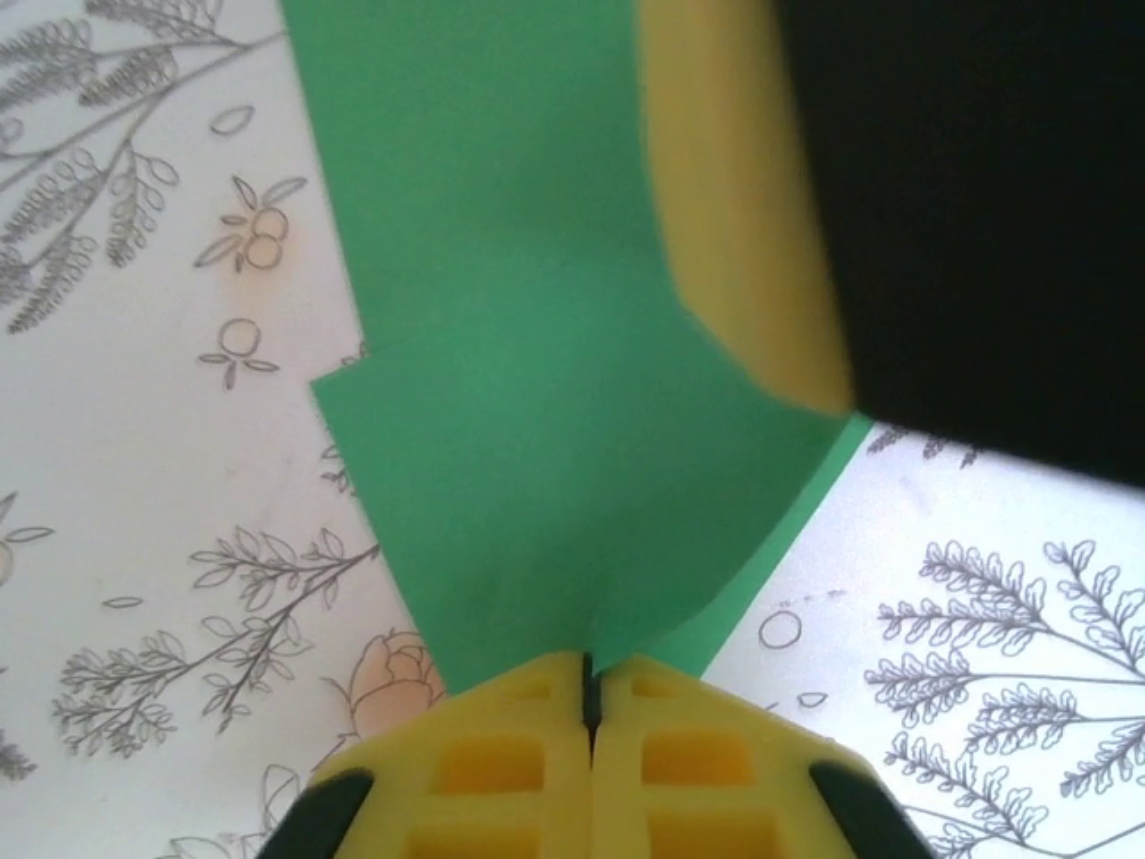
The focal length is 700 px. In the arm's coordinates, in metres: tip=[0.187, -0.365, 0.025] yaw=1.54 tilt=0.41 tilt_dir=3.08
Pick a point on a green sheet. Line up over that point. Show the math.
Green sheet: at (569, 473)
Spot straight below the gripper: (590, 661)
Offset right in the picture ≈ -0.003 m
Offset up in the picture ≈ 0.028 m
Picture right, in the arm's axes = (cos(yaw), sin(yaw)) = (cos(1.54), sin(1.54)) = (0.031, 1.000)
Picture up, in the arm's axes = (-sin(yaw), cos(yaw)) = (-1.000, 0.031)
Move = offset right × picture right + offset up × picture up = -0.003 × (0.031, 1.000) + 0.028 × (-1.000, 0.031) = (-0.028, -0.002) m
New position = tip + move = (0.187, -0.365) + (-0.028, -0.002) = (0.159, -0.367) m
Length of the move = √((-0.028)² + (-0.002)²) = 0.028 m
Lined up already (within 0.02 m)? 0.028 ≥ 0.02, so no
